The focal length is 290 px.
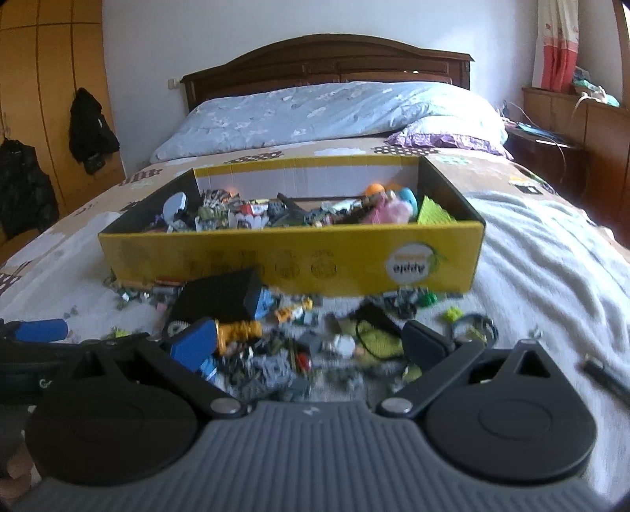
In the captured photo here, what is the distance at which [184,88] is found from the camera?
1939 mm

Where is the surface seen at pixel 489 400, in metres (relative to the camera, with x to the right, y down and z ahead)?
(0.040, 0.034, 0.052)

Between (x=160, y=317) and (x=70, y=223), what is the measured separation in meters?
0.81

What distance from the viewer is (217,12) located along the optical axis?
1.59 meters

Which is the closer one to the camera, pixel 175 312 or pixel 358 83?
pixel 175 312

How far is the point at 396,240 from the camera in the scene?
0.29 m

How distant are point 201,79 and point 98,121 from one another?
946 millimetres

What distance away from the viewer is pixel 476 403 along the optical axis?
0.170ft

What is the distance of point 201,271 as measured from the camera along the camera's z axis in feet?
1.13

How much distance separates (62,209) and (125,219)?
2.12 metres

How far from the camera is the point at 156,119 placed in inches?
82.56

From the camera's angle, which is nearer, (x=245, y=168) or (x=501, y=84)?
(x=245, y=168)

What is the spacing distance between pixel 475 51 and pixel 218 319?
230.5 cm

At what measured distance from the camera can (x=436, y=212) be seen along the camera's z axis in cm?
29.2

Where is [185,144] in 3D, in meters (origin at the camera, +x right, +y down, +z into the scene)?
(-0.693, -0.579, 1.427)

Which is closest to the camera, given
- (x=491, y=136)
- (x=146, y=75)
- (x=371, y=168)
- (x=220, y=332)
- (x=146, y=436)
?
(x=146, y=436)

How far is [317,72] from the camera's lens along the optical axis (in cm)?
176.6

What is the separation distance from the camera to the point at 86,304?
0.35 meters

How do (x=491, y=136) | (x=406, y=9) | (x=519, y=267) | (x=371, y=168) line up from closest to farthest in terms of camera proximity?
(x=519, y=267)
(x=371, y=168)
(x=491, y=136)
(x=406, y=9)

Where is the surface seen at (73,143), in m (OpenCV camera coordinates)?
(-1.943, -0.873, 1.678)

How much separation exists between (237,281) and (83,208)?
1.07 metres

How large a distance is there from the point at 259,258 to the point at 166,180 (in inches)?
37.15

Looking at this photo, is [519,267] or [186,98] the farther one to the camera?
[186,98]
